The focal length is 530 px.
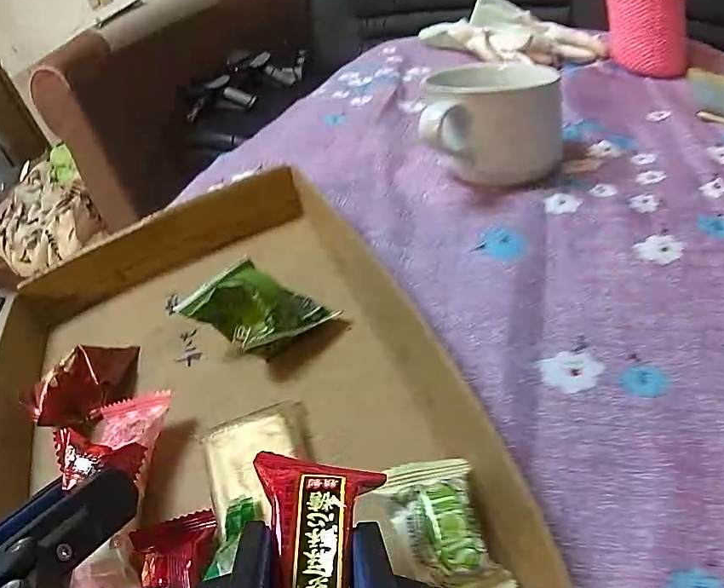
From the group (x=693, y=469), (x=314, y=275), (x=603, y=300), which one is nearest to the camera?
(x=693, y=469)

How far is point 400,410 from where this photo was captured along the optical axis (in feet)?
0.68

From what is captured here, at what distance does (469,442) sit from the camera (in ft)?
0.54

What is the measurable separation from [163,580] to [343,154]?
1.077 ft

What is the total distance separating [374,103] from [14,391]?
385mm

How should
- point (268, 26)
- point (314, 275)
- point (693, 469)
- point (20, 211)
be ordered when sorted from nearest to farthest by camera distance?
1. point (693, 469)
2. point (314, 275)
3. point (268, 26)
4. point (20, 211)

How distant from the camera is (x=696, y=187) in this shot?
27.3 centimetres

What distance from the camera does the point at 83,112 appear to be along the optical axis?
3.595 ft

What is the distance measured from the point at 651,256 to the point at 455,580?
0.19 metres

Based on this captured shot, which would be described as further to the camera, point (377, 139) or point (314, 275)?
point (377, 139)

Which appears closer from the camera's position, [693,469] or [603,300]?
[693,469]

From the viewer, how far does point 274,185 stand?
330mm

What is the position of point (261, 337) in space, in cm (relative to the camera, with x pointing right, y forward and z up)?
(-4.5, 23.0, -1.9)

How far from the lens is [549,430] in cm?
18.5

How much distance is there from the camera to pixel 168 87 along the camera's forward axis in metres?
1.29

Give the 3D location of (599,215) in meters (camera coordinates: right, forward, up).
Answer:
(0.134, 0.273, 0.049)

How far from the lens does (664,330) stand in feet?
0.67

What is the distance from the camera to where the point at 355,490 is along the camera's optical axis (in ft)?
0.39

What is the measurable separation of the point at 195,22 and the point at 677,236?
1.45 m

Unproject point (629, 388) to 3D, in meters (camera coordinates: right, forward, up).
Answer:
(0.109, 0.189, -0.033)

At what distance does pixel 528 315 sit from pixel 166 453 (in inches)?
6.89

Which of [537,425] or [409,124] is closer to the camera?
[537,425]

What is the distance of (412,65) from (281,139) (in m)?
0.20
